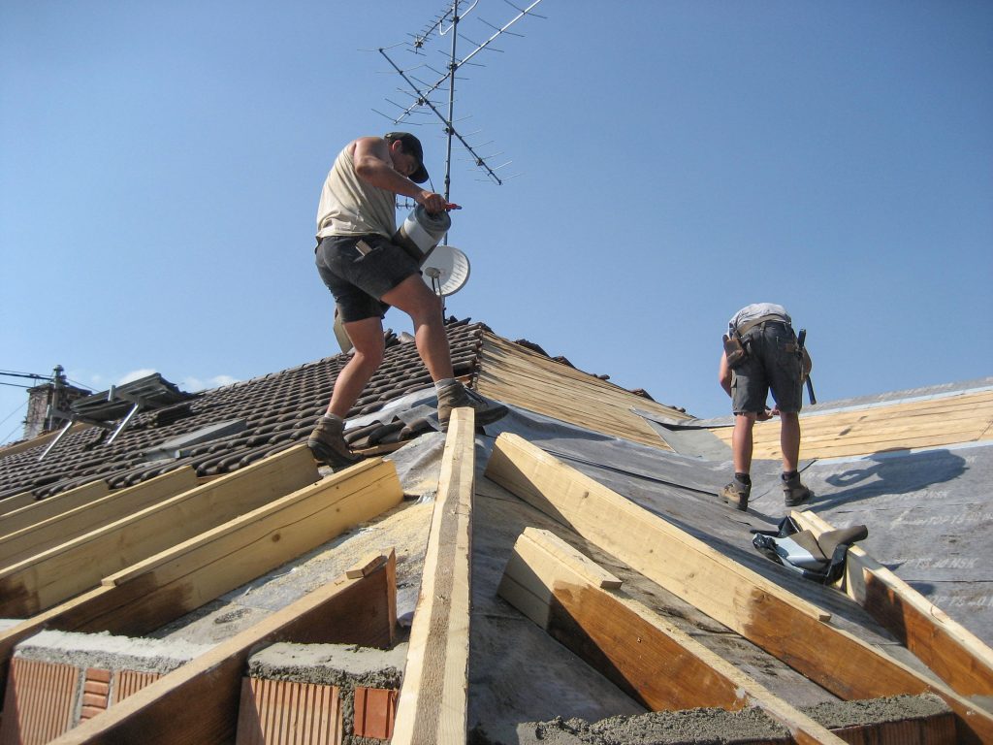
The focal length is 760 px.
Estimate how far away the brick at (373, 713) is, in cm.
115.4
